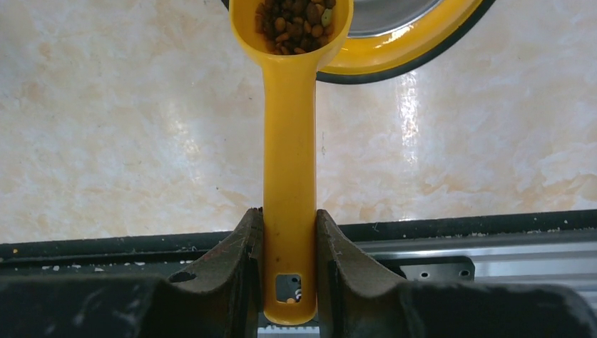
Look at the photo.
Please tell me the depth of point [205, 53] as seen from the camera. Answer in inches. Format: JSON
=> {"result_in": 10.2}
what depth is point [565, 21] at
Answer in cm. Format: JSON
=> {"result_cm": 21.8}
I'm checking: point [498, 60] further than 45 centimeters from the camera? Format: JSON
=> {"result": false}
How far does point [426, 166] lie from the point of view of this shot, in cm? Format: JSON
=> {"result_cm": 28.1}
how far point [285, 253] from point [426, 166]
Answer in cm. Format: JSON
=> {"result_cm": 20.6}
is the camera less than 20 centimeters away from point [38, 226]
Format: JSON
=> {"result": false}
